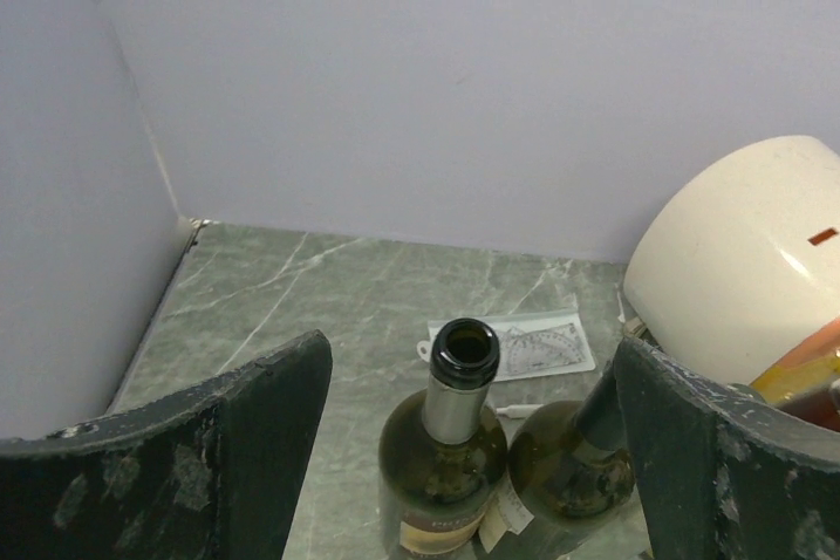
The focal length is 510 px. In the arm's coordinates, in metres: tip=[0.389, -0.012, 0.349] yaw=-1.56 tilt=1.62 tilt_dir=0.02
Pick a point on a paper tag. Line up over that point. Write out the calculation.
Paper tag: pixel (509, 516)
Where the gripper would land: (431, 519)
Gap right in the image: about 0.048 m
Gap up in the image: about 0.013 m
Image right, in the arm's axes = (cos(yaw), sin(yaw)) = (cos(-1.56), sin(-1.56)) = (0.011, -1.000)
Image up, in the arm's axes = (-sin(yaw), cos(yaw)) = (1.000, 0.011)
Move = gap right * image right + gap up * image up = 0.048 * (0.011, -1.000) + 0.013 * (1.000, 0.011) = (0.014, -0.048) m
Target = tip + move = (0.389, -0.012) + (0.014, -0.048) = (0.403, -0.060) m
Distance to move = sqrt(0.014^2 + (-0.048)^2) = 0.050 m
Lined up to begin with (within 0.02 m)? 0.050 >= 0.02, so no
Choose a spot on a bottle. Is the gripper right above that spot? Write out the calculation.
Bottle: pixel (443, 439)
Where the gripper would land: (431, 519)
Gap right in the image: about 0.000 m
Gap up in the image: about 0.022 m
Image right, in the arm's axes = (cos(yaw), sin(yaw)) = (cos(-1.56), sin(-1.56)) = (0.011, -1.000)
Image up, in the arm's axes = (-sin(yaw), cos(yaw)) = (1.000, 0.011)
Move = gap right * image right + gap up * image up = 0.000 * (0.011, -1.000) + 0.022 * (1.000, 0.011) = (0.022, 0.000) m
Target = tip + move = (0.389, -0.012) + (0.022, 0.000) = (0.411, -0.012) m
Distance to move = sqrt(0.022^2 + 0.000^2) = 0.022 m
Lined up (within 0.02 m)? 0.022 >= 0.02, so no
